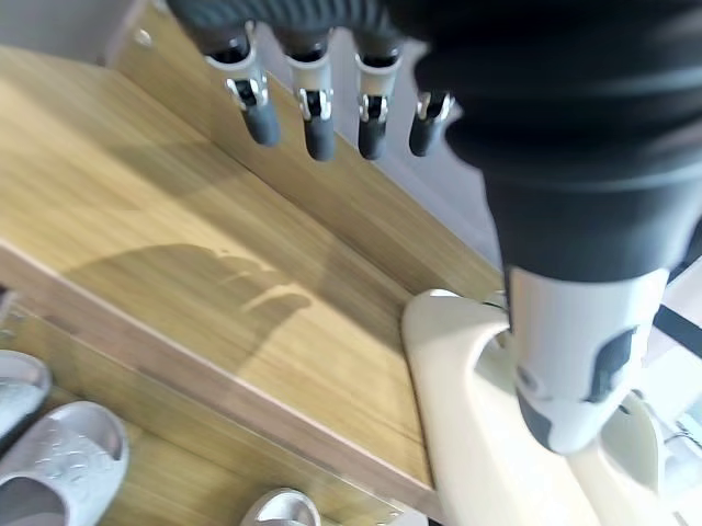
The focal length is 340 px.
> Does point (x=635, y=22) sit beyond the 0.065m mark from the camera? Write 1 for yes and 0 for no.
0
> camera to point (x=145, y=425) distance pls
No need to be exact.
That's 43cm.
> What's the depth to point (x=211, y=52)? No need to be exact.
It's 10cm away.
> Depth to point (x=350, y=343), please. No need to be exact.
Around 21cm.
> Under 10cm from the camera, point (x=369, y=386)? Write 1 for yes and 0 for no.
0
